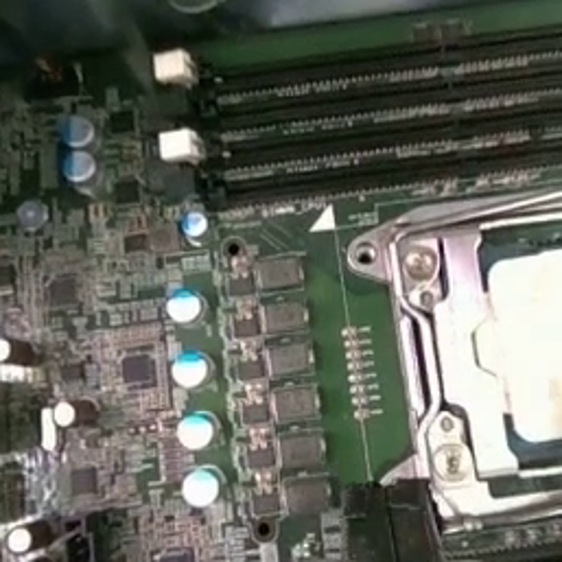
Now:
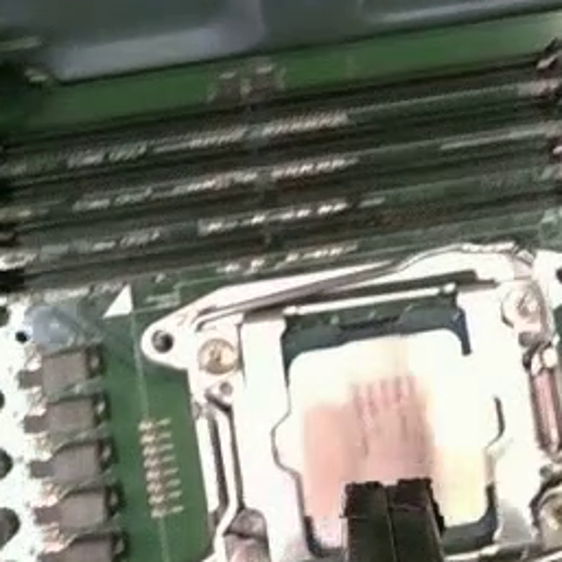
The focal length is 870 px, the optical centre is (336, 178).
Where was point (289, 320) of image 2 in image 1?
[484, 234]
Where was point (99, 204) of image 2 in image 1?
[306, 130]
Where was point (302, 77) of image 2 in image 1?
[487, 28]
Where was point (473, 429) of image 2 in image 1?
out of view
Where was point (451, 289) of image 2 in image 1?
out of view
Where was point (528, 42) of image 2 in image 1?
out of view
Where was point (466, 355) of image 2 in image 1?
out of view
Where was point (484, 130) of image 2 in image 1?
out of view
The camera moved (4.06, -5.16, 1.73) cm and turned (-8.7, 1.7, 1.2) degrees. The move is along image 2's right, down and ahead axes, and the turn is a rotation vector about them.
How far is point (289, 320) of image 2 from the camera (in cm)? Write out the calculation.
Match in image 1: (484, 234)
Lens distortion: small
Corrected for the turn = (484, 234) rotated by (8.7, -1.7, -1.2) degrees = (458, 99)
Disparity in y = 99 − 320 = -221 px
Pixels from centre = 99 − 178 = -79 px
Depth = (focal length × move down − pixels from centre × move ahead) ÷ disparity = (870 × (-5.16) − (-79) × 1.73) ÷ (-221) = (-4489.2 − (-136.67)) ÷ (-221) = -4352.53 ÷ (-221) = 19.7 cm
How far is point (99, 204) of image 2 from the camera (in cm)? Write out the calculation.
Match in image 1: (306, 130)
Lens distortion: small
Corrected for the turn = (306, 130) rotated by (8.7, -1.7, -1.2) degrees = (277, -4)
Disparity in y = -4 − 204 = -208 px
Pixels from centre = -4 − 178 = -182 px
Depth = (focal length × move down − pixels from centre × move ahead) ÷ disparity = (870 × (-5.16) − (-182) × 1.73) ÷ (-208) = (-4489.2 − (-314.86)) ÷ (-208) = -4174.34 ÷ (-208) = 20.1 cm
